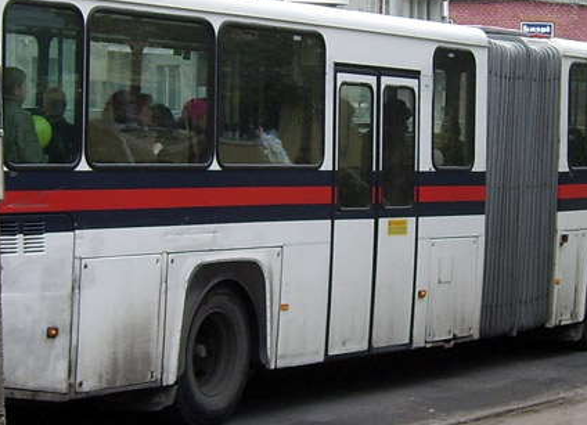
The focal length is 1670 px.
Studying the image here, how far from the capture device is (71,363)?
10.2 metres

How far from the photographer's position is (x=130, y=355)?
35.1 ft

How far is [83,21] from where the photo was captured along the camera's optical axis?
10.2 metres

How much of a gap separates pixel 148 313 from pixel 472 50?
489 centimetres

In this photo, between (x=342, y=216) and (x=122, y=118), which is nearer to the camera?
(x=122, y=118)

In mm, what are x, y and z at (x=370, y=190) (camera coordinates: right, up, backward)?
(604, 175, -13137)

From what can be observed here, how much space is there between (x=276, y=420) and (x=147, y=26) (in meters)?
3.19

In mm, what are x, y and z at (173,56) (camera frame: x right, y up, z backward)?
(-791, 1033, -11005)

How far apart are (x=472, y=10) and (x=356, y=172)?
6254 centimetres

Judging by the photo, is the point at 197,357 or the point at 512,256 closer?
the point at 197,357

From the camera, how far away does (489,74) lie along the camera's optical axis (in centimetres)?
1472

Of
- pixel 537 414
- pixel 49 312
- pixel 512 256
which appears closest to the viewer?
pixel 49 312

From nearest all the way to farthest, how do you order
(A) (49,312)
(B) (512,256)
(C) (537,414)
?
(A) (49,312)
(C) (537,414)
(B) (512,256)

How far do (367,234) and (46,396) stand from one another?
12.4 ft

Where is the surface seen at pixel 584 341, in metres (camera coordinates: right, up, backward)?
(2.92, -1.29, -16.77)

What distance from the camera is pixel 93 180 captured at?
406 inches

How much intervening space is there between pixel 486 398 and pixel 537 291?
7.49 ft

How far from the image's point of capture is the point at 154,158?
10863 millimetres

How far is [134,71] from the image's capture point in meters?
10.7

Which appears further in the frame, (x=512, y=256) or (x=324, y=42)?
(x=512, y=256)

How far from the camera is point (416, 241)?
13.7 meters

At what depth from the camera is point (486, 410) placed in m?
12.9

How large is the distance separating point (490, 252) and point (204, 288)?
409 centimetres
